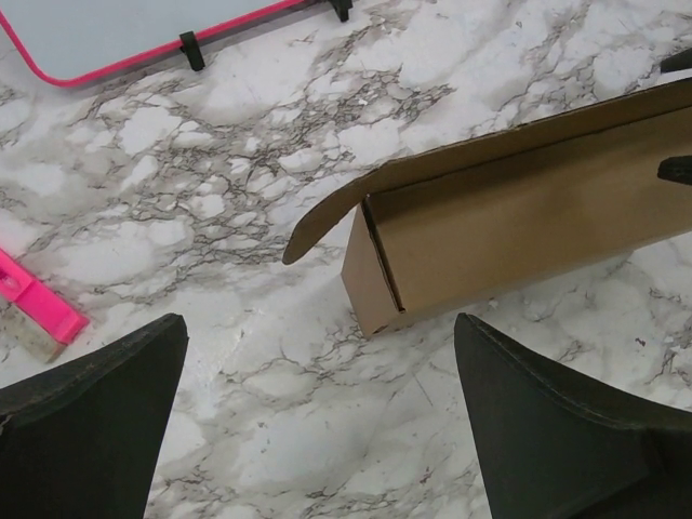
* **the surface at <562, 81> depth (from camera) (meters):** 0.46
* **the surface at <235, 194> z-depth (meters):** 0.42
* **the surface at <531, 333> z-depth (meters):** 0.40
